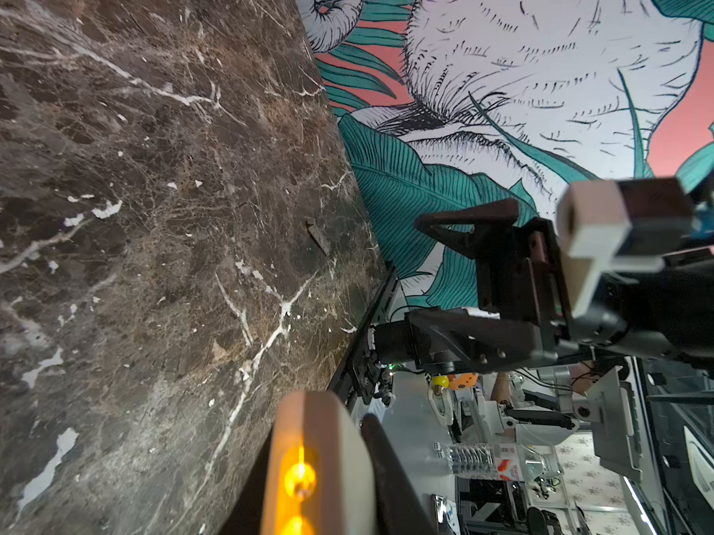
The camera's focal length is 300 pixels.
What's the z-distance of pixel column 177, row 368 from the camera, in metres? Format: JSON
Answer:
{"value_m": 0.202}
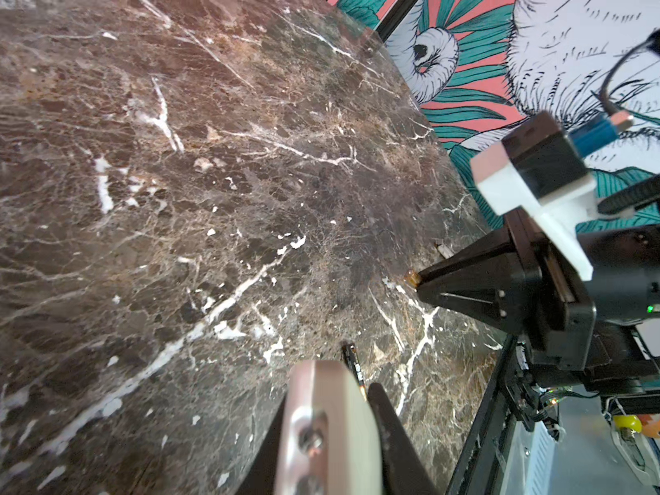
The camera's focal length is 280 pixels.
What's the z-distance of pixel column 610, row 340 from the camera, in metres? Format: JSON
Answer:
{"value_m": 0.333}
